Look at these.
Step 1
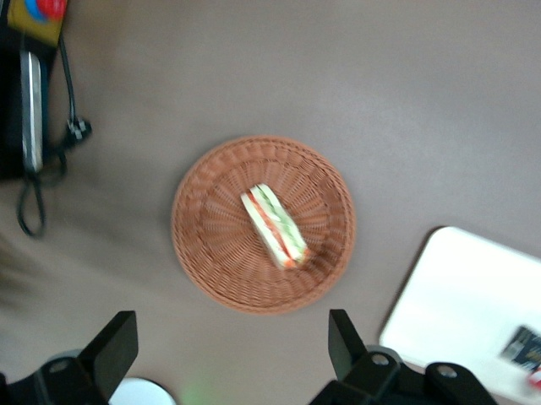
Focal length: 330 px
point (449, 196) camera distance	57 cm.
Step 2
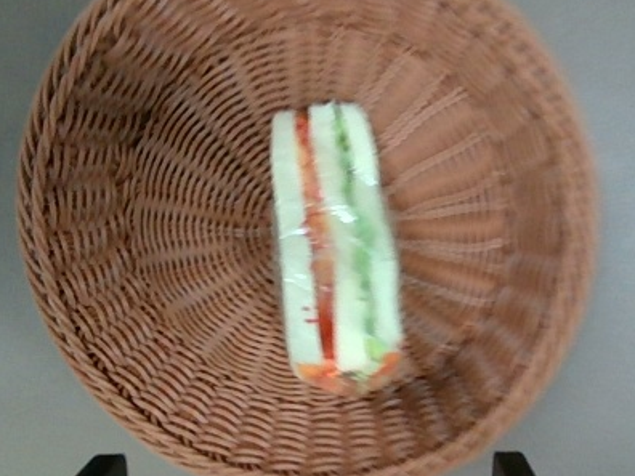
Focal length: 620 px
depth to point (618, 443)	35 cm.
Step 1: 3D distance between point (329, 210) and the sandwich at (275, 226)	12 cm.
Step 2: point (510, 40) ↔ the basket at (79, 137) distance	22 cm.
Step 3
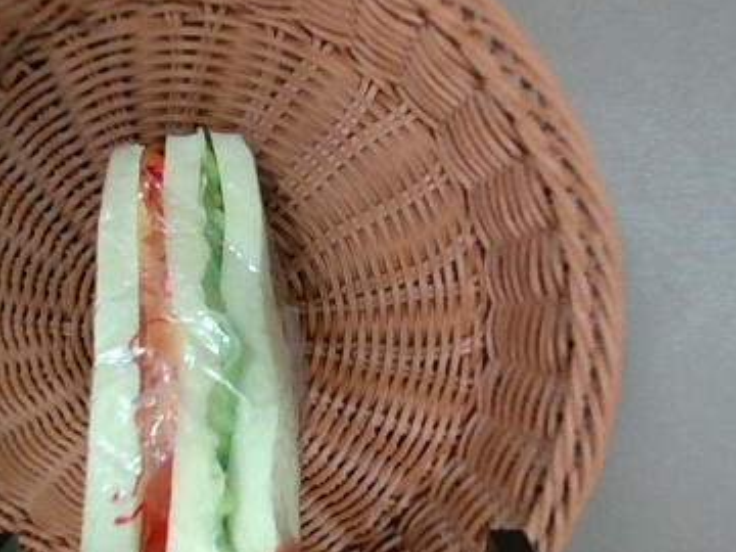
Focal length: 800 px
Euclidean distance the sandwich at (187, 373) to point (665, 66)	19 cm.
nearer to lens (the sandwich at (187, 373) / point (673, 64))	The sandwich at (187, 373).
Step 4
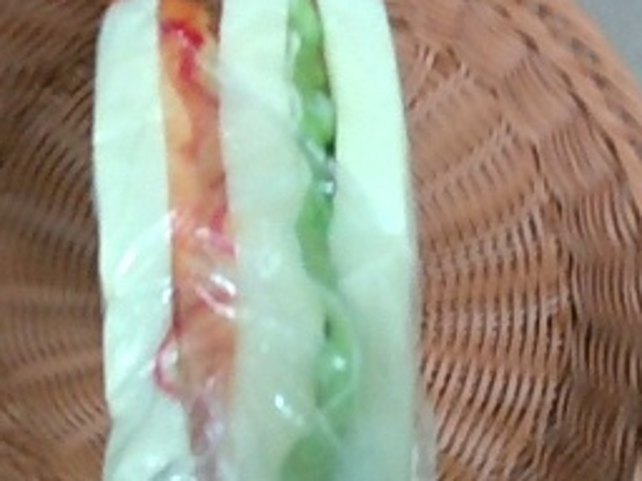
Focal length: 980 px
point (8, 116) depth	35 cm.
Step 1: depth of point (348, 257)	53 cm.
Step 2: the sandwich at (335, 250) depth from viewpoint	27 cm.
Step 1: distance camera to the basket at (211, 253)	57 cm.
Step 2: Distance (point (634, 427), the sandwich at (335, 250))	22 cm.
